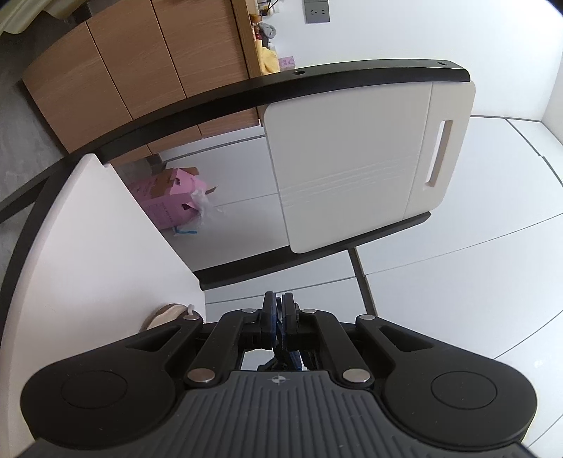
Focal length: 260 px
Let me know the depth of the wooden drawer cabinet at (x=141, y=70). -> Estimated at 42.3 centimetres.
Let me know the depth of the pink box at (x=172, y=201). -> Estimated at 79.0 centimetres.
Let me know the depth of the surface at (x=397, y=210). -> Estimated at 46.8 centimetres.
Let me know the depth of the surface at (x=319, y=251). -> Estimated at 49.4 centimetres.
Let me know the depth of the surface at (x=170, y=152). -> Estimated at 110.0 centimetres.
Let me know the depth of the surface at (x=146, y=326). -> Estimated at 26.8 centimetres.
